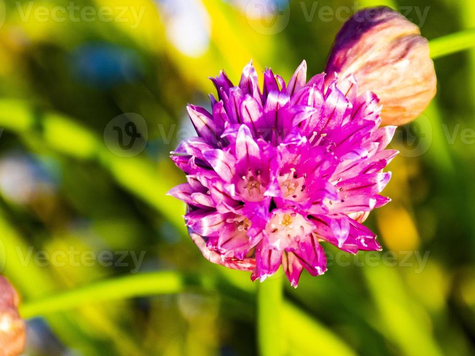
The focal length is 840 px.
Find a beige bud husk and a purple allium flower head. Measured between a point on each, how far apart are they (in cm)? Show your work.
Beige bud husk: pixel (386, 62), depth ~ 11.4 cm
Purple allium flower head: pixel (284, 171), depth ~ 10.1 cm
Gap in the image plane ~ 2.0 cm
Depth gap = 11.4 - 10.1 = 1.3 cm
Distance = sqrt(gap in the image plane**2 + depth gap**2) = sqrt(2.0**2 + 1.3**2) = 2.4 cm
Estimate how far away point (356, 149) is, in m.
0.101
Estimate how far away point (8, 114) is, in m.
0.134
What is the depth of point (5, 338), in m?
0.120
